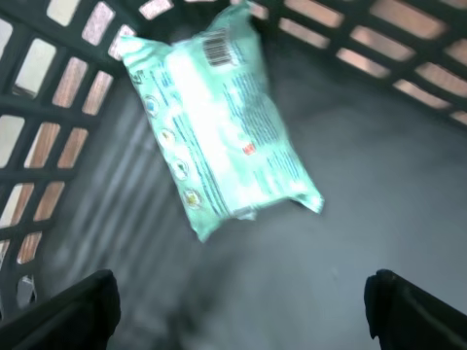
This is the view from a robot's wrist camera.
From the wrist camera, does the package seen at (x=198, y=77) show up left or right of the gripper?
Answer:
Left.
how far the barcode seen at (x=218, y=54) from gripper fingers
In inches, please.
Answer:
4.7 inches.
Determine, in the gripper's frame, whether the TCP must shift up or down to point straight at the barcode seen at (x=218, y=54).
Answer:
Up.
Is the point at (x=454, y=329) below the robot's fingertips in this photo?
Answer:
Yes.
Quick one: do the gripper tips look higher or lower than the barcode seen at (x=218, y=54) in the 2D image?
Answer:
Lower.
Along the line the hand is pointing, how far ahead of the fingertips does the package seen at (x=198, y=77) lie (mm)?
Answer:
97 millimeters.
